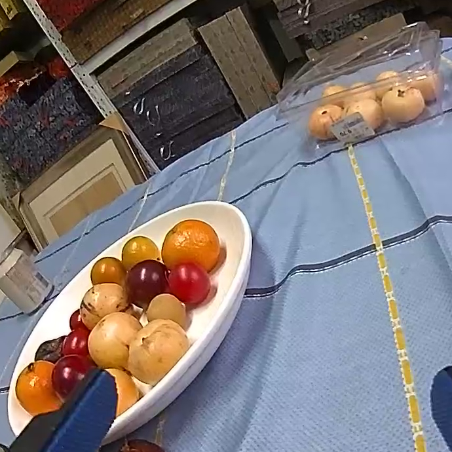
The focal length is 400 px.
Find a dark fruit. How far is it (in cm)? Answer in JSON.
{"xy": [146, 281], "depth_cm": 30.9}
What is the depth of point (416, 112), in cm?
35.7
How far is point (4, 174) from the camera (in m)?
1.511
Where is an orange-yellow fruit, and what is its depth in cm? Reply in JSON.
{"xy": [193, 240], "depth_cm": 30.9}
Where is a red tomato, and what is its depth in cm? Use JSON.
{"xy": [189, 283], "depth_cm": 28.6}
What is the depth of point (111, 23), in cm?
111.2
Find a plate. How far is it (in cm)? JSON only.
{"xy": [153, 402], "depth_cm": 20.2}
